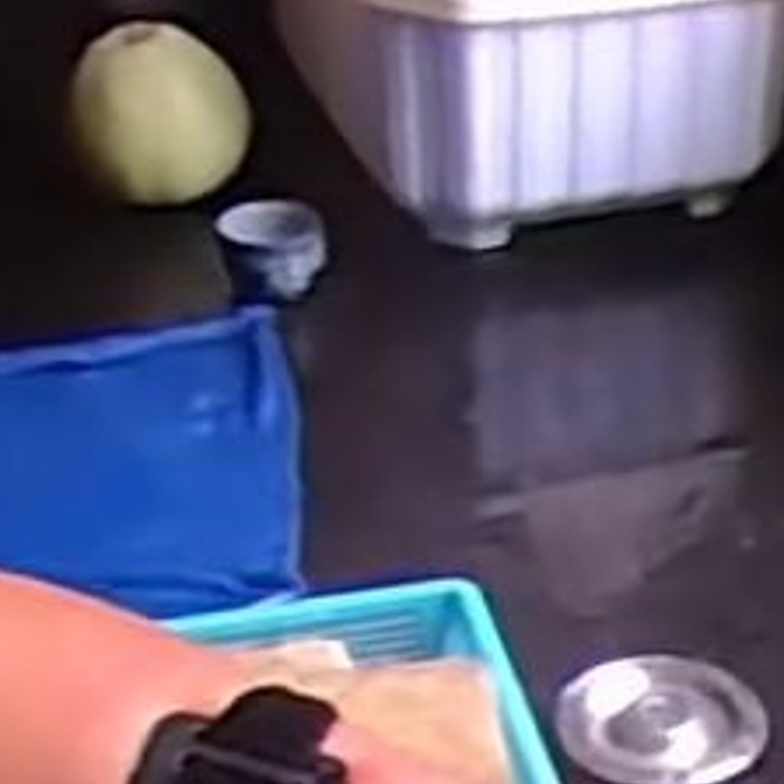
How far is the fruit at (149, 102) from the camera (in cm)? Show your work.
Endpoints: (159, 20), (159, 208)
Real size ≈ 10.6 cm
Size in pixels = 208 − 20 = 188 px
Focal length ≈ 2100 px
Distance = focal length × real size ÷ size in pixels = 2100 × 10.6 ÷ 188 = 118.4 cm
